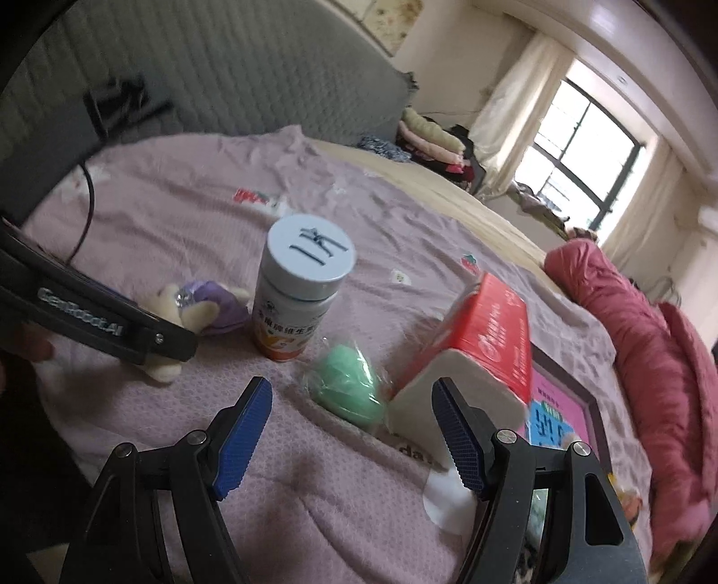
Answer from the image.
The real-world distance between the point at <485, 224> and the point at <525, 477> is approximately 112.7 centimetres.
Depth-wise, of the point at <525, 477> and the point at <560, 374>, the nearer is the point at <525, 477>.
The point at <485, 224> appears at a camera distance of 99.8 centimetres.
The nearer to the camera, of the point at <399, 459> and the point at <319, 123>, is the point at <399, 459>.
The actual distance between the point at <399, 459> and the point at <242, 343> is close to 13.4 centimetres.
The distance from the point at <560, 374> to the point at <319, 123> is 108.3 centimetres.
